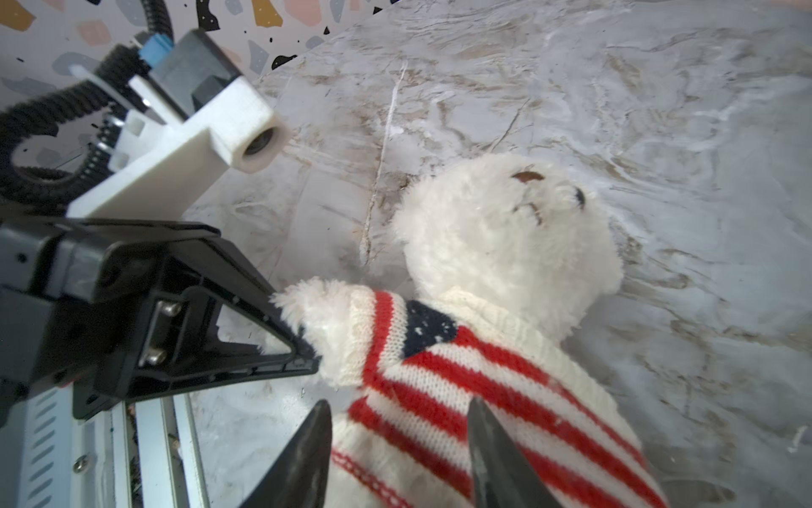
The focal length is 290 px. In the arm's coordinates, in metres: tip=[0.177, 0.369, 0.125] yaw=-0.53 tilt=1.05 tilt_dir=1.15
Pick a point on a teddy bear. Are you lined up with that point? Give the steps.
Teddy bear: at (503, 233)
Where the gripper would land if lowered straight down: (406, 418)
Gap right in the image ~ 0.052 m
Gap up in the image ~ 0.076 m
Image right, in the arm's axes = (cos(yaw), sin(yaw)) = (cos(-0.53), sin(-0.53)) = (0.863, -0.506)
Image up, in the arm's axes = (-sin(yaw), cos(yaw)) = (0.506, 0.863)
Move = gap right * image right + gap up * image up = 0.052 * (0.863, -0.506) + 0.076 * (0.506, 0.863) = (0.083, 0.039) m
Target = tip + move = (0.177, 0.369) + (0.083, 0.039) = (0.260, 0.408) m
Distance to move = sqrt(0.083**2 + 0.039**2) = 0.092 m
Lined up (within 0.02 m)? 0.092 >= 0.02, so no
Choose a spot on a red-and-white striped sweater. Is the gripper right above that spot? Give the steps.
Red-and-white striped sweater: at (424, 360)
Where the gripper would land if lowered straight down: (406, 418)
Gap right in the image ~ 0.008 m
Gap up in the image ~ 0.020 m
Image right, in the arm's axes = (cos(yaw), sin(yaw)) = (cos(-0.53), sin(-0.53)) = (0.863, -0.506)
Image up, in the arm's axes = (-sin(yaw), cos(yaw)) = (0.506, 0.863)
Move = gap right * image right + gap up * image up = 0.008 * (0.863, -0.506) + 0.020 * (0.506, 0.863) = (0.017, 0.013) m
Target = tip + move = (0.177, 0.369) + (0.017, 0.013) = (0.194, 0.382) m
Distance to move = sqrt(0.017**2 + 0.013**2) = 0.021 m
Lined up (within 0.02 m)? 0.021 >= 0.02, so no
